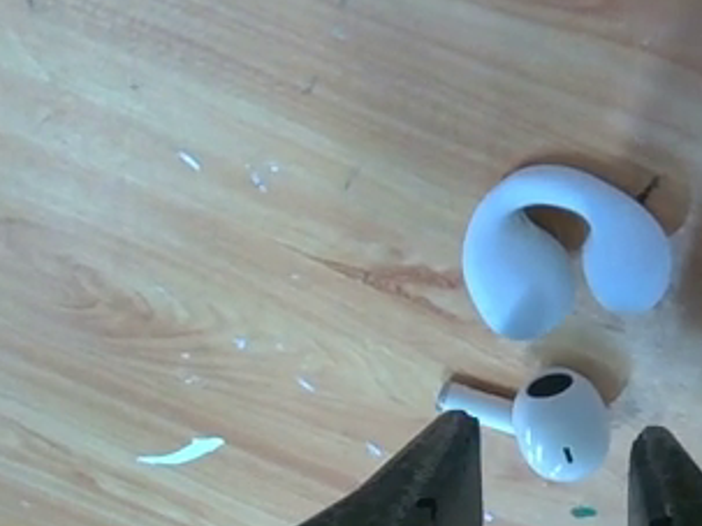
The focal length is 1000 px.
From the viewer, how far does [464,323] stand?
0.161 metres

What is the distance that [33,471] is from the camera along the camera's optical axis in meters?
0.283

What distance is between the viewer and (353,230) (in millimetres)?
155

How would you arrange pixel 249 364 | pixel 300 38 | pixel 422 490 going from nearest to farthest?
1. pixel 422 490
2. pixel 300 38
3. pixel 249 364

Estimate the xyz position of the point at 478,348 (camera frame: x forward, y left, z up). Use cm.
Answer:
(16.4, -2.2, -1.4)

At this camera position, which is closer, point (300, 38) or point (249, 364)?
point (300, 38)

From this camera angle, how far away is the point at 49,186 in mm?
180

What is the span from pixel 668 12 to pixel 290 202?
70 mm

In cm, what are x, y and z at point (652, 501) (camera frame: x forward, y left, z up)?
(10.1, -3.2, -2.5)

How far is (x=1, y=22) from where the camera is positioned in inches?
6.04

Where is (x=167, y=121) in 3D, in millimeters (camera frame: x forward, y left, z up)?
(155, 25, 20)

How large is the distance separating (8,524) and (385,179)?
22.8 centimetres

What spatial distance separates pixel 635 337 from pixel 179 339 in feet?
0.303

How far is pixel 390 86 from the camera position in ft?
0.429

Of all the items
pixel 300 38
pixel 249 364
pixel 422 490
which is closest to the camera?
pixel 422 490

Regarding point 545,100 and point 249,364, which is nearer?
point 545,100

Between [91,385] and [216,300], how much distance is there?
58 millimetres

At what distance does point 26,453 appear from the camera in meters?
0.275

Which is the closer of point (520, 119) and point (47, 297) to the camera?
point (520, 119)

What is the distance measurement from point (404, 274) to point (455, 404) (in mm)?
32

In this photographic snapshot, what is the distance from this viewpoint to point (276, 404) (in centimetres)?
20.6

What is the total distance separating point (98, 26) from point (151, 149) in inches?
0.84

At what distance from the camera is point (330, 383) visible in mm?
192
